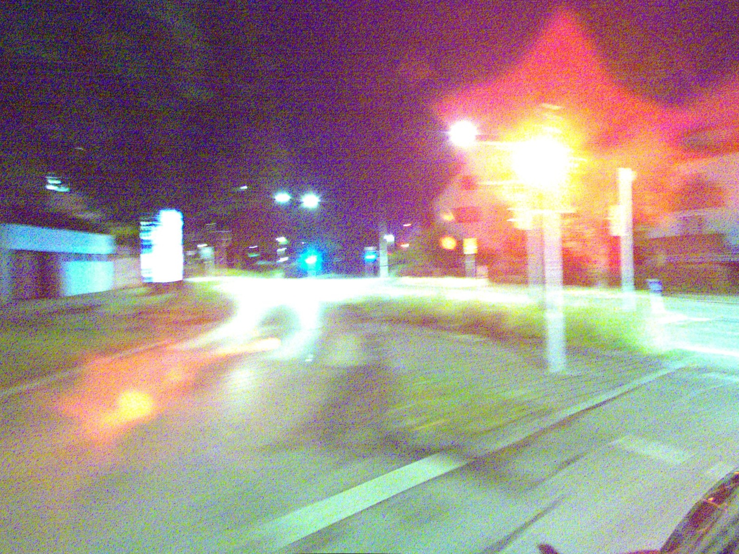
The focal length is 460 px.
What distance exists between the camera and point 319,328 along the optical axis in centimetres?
1082

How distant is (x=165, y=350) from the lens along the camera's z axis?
7756 mm

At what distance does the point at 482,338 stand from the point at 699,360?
3.58 meters

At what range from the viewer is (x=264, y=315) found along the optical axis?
44.3 feet

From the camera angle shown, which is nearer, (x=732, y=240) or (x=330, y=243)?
(x=732, y=240)

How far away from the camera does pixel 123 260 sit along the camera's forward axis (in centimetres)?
2901

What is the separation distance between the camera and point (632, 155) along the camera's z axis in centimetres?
2020

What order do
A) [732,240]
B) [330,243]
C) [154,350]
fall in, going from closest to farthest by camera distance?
[154,350], [732,240], [330,243]

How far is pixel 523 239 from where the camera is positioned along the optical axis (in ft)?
135

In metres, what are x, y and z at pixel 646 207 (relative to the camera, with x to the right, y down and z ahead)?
(12.34, -3.02, 21.08)

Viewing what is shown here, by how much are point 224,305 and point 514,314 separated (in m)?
10.1

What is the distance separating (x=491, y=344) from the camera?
8970 mm

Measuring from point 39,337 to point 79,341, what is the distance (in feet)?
1.73

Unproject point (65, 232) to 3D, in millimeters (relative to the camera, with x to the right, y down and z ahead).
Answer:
(-16123, -2245, 23477)

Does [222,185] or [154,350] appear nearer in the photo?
[154,350]

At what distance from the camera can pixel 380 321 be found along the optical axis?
1198 centimetres

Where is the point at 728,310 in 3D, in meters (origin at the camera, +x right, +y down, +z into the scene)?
(12.02, 1.06, 16.05)

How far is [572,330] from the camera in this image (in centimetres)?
920

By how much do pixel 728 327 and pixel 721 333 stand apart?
1.20 meters

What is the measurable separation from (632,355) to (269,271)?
68.5 m

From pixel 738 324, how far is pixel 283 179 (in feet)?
48.9

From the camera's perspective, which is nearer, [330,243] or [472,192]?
[472,192]

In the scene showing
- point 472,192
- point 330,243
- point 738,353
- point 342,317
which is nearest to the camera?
point 738,353
